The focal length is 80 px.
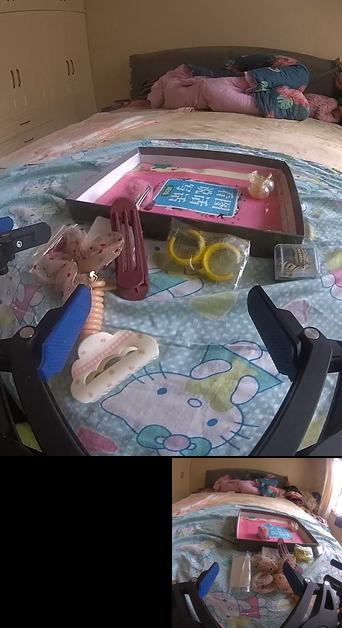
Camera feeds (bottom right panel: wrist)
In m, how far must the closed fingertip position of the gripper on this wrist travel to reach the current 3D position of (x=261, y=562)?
0.038

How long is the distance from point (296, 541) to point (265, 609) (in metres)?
0.257

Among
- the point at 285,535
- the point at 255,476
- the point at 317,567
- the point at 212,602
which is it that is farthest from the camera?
the point at 255,476

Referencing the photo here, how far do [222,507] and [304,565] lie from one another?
48.0 cm

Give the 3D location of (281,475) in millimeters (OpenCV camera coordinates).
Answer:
(728, -1856, 1557)

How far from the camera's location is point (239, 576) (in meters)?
0.143

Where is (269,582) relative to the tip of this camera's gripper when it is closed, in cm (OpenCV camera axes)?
(3.5, 4.0, 0.3)

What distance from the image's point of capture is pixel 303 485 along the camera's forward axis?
5.532 ft

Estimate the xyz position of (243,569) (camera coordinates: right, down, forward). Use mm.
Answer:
(-27, 53, 152)

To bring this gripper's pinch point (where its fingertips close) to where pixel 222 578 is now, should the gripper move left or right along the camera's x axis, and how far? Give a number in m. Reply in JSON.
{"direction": "left", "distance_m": 0.056}

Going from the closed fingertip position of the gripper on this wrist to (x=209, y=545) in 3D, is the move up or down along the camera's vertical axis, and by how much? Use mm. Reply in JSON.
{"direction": "up", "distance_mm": 24}

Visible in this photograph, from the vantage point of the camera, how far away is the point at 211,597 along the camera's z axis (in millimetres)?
108

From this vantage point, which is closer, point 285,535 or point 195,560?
point 195,560

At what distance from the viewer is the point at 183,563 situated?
126mm

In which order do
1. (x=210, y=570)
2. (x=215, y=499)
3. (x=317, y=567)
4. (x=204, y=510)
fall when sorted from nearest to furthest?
(x=210, y=570), (x=317, y=567), (x=204, y=510), (x=215, y=499)

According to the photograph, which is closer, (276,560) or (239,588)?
(239,588)

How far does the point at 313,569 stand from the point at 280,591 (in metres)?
0.139

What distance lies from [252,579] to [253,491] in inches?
48.71

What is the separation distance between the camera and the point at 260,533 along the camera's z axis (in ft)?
0.807

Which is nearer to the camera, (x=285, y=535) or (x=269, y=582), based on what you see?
(x=269, y=582)

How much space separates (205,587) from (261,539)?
0.216 m

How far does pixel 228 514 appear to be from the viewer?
358 mm

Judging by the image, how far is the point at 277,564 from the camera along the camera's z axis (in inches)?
6.47

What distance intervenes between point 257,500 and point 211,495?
23.68 inches

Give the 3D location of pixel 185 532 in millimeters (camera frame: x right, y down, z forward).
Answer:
(-263, -37, 210)

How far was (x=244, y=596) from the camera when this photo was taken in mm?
125

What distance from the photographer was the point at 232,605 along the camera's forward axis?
4.28 inches
